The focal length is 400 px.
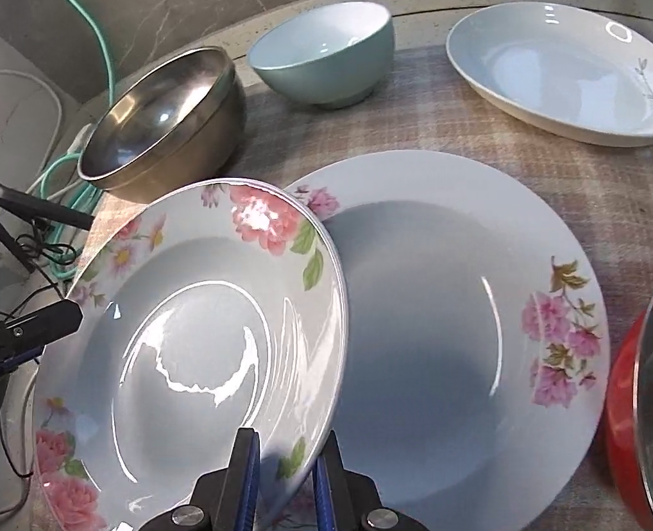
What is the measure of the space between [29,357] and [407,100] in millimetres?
289

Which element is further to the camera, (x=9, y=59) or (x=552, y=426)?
(x=9, y=59)

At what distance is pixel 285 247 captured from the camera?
158 mm

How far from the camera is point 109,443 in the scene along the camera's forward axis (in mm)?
158

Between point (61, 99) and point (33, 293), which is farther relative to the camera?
point (61, 99)

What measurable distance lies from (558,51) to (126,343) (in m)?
0.373

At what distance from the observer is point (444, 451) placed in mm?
146

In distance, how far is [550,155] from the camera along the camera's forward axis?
20.6cm

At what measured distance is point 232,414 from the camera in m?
0.150

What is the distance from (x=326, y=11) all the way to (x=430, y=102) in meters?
0.122

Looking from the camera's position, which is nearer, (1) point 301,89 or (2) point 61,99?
(1) point 301,89

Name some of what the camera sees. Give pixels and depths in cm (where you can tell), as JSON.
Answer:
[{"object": "pale green bowl", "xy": [328, 53]}, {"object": "big steel bowl", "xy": [167, 117], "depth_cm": 30.6}, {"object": "larger floral plate", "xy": [475, 342], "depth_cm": 16.4}]

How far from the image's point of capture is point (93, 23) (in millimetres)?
313

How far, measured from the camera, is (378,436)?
16.2 cm

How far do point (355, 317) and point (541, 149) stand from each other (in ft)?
0.507

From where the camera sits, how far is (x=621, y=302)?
6.16 inches

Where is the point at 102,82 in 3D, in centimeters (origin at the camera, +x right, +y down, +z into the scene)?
(-33.7, -30.9, 51.0)

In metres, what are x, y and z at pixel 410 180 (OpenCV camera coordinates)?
(0.044, -0.046, 0.205)
